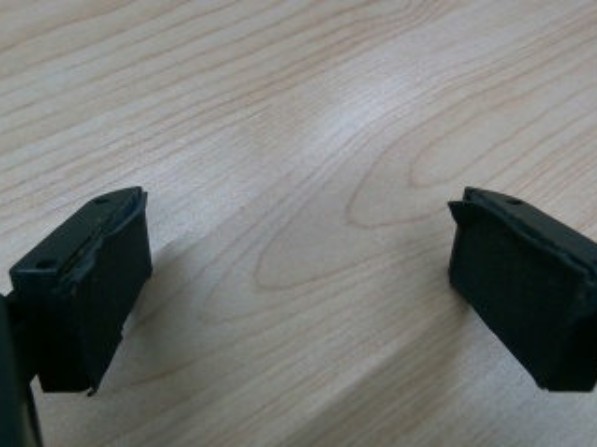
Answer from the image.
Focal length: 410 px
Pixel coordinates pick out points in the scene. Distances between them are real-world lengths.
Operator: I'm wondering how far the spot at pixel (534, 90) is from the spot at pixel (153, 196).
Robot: 15.6 centimetres
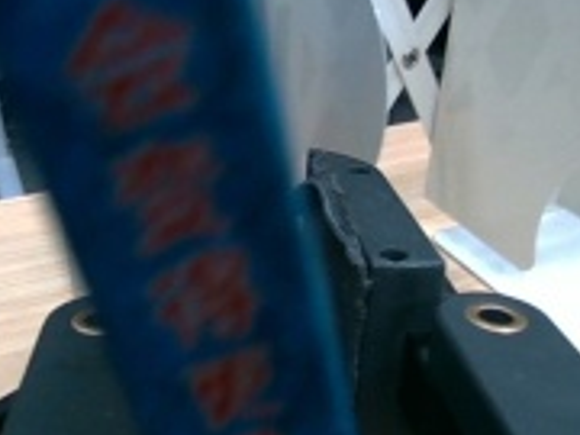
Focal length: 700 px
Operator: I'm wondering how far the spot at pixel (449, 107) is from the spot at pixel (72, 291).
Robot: 19.9 centimetres
